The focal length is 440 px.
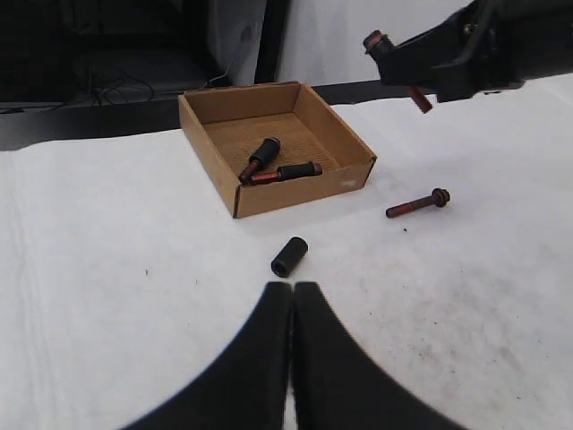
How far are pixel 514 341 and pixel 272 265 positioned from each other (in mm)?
199

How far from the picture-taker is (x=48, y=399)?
260 mm

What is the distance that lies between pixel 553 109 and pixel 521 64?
0.52 metres

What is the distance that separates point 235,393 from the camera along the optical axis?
0.07 meters

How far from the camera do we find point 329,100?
1.956 feet

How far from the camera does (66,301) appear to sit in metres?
0.31

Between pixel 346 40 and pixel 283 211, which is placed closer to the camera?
pixel 283 211

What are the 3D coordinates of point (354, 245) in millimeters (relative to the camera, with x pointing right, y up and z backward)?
(61, -45, -398)

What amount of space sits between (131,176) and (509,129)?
0.51m

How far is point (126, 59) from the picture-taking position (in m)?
2.04

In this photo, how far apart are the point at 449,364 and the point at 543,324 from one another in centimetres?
10.4

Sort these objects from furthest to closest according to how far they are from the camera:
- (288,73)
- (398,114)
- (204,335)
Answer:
(288,73)
(398,114)
(204,335)

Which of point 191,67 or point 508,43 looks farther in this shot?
point 191,67

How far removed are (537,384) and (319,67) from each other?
1132 mm

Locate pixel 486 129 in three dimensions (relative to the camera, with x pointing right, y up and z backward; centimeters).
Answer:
(27.4, 9.1, -61.1)

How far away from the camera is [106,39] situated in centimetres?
204.6

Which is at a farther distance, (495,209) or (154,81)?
(154,81)

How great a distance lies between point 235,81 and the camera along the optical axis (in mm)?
1847

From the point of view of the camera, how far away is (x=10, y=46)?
1539mm

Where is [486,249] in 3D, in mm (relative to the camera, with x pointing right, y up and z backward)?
(191, -51, -426)

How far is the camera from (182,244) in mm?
365

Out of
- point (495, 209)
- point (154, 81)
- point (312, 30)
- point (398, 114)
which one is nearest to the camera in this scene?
point (495, 209)

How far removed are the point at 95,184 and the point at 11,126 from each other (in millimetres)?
122
